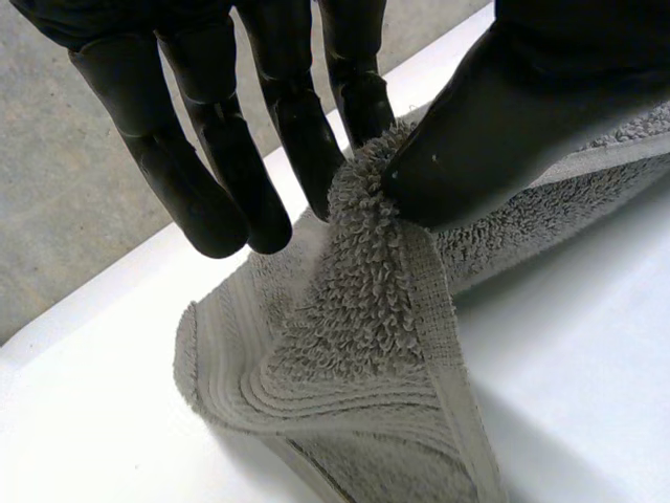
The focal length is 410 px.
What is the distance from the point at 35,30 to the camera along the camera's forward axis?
49.7 centimetres

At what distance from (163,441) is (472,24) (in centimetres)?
76.8

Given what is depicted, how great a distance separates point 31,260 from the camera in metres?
0.569

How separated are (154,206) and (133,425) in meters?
0.404

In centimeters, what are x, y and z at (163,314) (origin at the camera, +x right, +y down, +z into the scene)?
(-16.9, 5.9, 40.2)

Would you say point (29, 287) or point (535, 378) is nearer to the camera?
point (535, 378)

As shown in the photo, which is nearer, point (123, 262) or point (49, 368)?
point (49, 368)

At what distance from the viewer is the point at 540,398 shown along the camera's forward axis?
0.554ft

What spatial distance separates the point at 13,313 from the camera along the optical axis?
1.900 ft

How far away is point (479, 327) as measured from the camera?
0.682 ft

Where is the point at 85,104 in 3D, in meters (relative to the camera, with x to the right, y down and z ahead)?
(-0.333, -0.200, 0.541)

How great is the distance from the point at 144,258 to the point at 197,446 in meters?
0.383

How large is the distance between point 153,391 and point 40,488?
92mm

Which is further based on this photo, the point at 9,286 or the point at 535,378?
the point at 9,286

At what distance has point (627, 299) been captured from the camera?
7.22 inches

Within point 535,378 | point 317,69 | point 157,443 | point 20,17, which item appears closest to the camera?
point 535,378

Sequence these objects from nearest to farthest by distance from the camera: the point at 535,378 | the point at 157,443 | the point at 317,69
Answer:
1. the point at 535,378
2. the point at 157,443
3. the point at 317,69

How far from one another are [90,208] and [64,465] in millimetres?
395

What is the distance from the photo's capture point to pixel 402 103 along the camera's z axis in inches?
21.83

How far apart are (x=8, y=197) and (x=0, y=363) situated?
214 mm

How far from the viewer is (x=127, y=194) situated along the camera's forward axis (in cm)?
59.6

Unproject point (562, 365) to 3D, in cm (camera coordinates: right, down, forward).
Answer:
(9.7, 4.7, 17.5)

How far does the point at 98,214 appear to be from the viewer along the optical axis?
58.8cm
